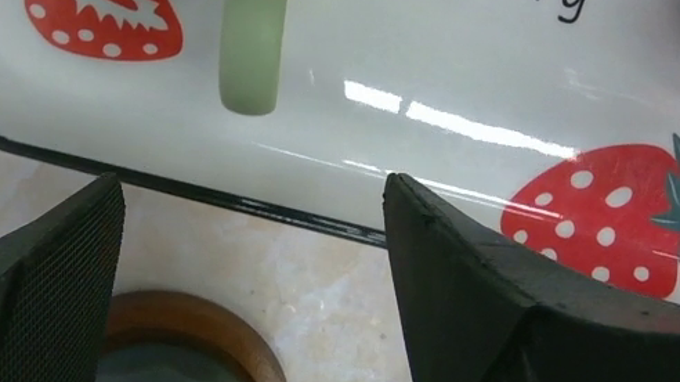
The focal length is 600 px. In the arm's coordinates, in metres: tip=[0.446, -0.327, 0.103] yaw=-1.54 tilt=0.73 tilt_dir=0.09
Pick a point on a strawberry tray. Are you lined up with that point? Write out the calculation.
Strawberry tray: pixel (494, 74)
Where the gripper would land, going straight down: (264, 137)
Error right in the image ≈ 0.084 m
Error up in the image ≈ 0.023 m
Image right, in the arm's axes = (cos(yaw), sin(yaw)) = (cos(-1.54), sin(-1.54)) = (0.031, -1.000)
Image up, in the arm's axes = (-sin(yaw), cos(yaw)) = (1.000, 0.031)
Move = error right · image right + error up · image up = 0.084 · (0.031, -1.000) + 0.023 · (1.000, 0.031) = (0.026, -0.083) m
Target = tip + move = (0.446, -0.327) + (0.026, -0.083) = (0.472, -0.410) m
Length of the move = √(0.026² + (-0.083)²) = 0.087 m
Lined up (within 0.02 m)? 0.087 ≥ 0.02, so no
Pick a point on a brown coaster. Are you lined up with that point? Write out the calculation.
Brown coaster: pixel (172, 319)
Where the gripper would land, going straight down: (264, 137)
Error right in the image ≈ -0.035 m
Error up in the image ≈ -0.070 m
Image right, in the arm's axes = (cos(yaw), sin(yaw)) = (cos(-1.54), sin(-1.54)) = (0.031, -1.000)
Image up, in the arm's axes = (-sin(yaw), cos(yaw)) = (1.000, 0.031)
Move = error right · image right + error up · image up = -0.035 · (0.031, -1.000) + (-0.070) · (1.000, 0.031) = (-0.071, 0.033) m
Target = tip + move = (0.446, -0.327) + (-0.071, 0.033) = (0.375, -0.294) m
Length of the move = √((-0.071)² + 0.033²) = 0.078 m
Lined up (within 0.02 m)? 0.078 ≥ 0.02, so no
